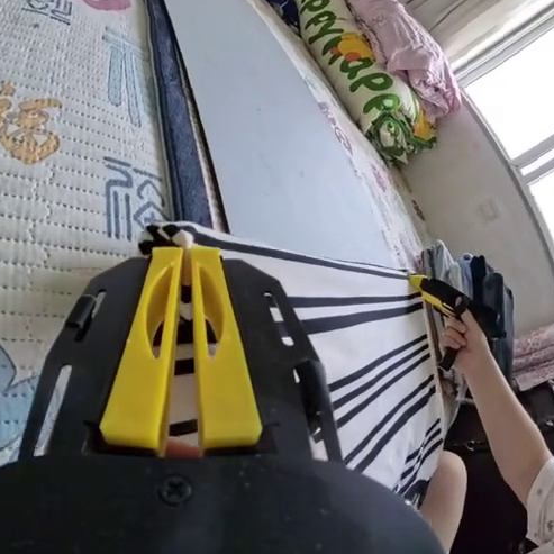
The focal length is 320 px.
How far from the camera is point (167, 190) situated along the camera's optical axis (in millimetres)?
271

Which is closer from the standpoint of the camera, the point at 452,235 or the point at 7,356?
the point at 7,356

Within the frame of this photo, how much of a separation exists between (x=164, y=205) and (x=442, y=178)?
77.53 inches

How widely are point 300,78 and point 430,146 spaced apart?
1327mm

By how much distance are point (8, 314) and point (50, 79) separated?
0.714 ft

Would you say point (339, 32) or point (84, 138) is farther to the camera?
point (339, 32)

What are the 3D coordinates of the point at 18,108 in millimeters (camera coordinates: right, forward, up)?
(-193, 164, 131)

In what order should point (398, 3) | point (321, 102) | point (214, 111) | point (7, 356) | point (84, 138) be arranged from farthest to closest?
1. point (398, 3)
2. point (321, 102)
3. point (214, 111)
4. point (84, 138)
5. point (7, 356)

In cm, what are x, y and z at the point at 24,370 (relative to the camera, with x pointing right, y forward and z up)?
(-13.6, 13.4, -5.8)

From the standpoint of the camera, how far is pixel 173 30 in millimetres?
388

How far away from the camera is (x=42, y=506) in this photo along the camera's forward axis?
36mm

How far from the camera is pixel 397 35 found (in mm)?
1284

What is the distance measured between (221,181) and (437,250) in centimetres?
91.9

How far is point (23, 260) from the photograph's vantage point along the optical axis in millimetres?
150

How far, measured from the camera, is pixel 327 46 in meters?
1.457

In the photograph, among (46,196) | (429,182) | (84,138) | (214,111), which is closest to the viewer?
(46,196)

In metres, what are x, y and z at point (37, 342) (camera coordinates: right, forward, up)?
(-0.135, 0.146, -0.043)

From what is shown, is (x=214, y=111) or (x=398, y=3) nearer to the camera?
(x=214, y=111)

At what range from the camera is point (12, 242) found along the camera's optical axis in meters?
0.146

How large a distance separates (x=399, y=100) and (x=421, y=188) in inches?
26.05

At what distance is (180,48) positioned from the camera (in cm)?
37.4

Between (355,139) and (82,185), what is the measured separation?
1.168 meters

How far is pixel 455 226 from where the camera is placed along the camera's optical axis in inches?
68.75
